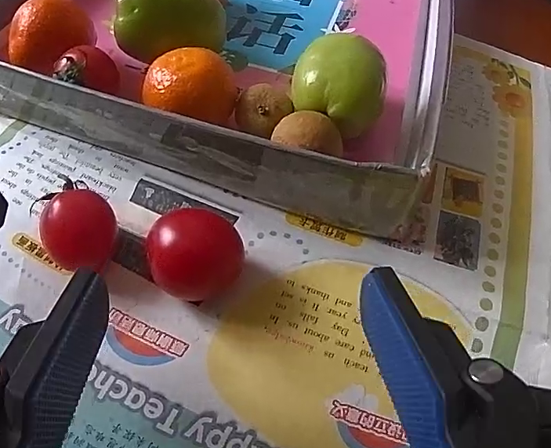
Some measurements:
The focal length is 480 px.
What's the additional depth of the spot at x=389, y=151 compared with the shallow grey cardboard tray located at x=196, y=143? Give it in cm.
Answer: 2.7 cm
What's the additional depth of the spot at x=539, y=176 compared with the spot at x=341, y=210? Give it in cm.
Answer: 3.7 cm
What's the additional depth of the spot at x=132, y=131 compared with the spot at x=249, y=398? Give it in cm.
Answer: 2.9 cm
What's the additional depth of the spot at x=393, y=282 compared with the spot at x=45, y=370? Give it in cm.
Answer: 3.5 cm
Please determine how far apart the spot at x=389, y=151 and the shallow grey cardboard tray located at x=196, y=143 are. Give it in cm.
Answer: 8.1 cm
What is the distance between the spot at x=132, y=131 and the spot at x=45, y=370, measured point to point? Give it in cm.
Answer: 11.9 cm
